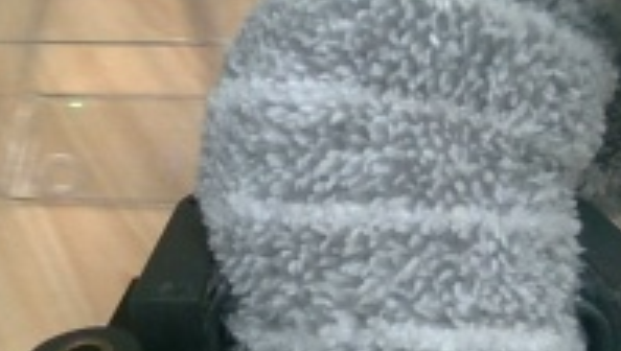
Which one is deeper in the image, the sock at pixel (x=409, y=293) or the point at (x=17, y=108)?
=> The point at (x=17, y=108), it's more distant.
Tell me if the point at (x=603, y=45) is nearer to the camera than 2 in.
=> no
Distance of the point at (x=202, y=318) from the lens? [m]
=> It's about 0.07 m away.
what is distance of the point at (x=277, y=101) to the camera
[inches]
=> Depth: 3 in.
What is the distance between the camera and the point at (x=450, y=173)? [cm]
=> I'd say 7 cm.
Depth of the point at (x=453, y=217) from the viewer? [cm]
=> I'd say 7 cm.
